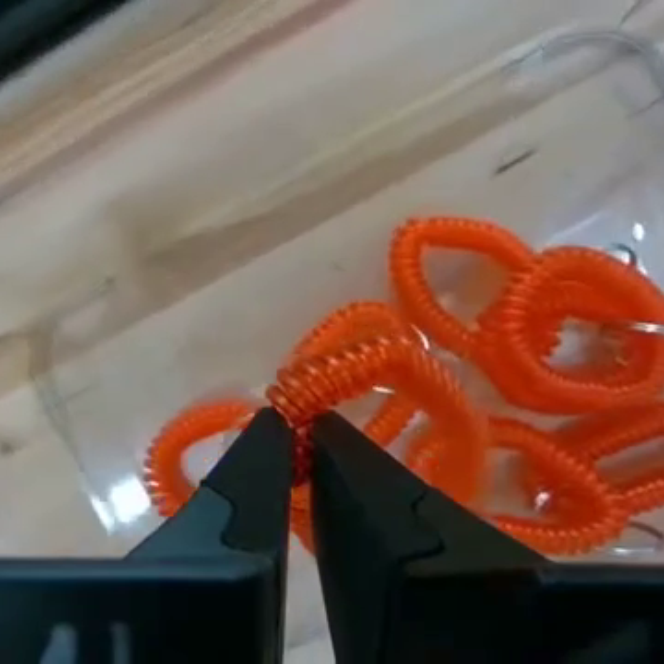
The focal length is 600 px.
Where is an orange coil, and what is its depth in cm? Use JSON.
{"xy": [613, 297], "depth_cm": 16.3}
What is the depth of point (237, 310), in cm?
19.6
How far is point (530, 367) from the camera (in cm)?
16.5
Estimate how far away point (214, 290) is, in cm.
19.7
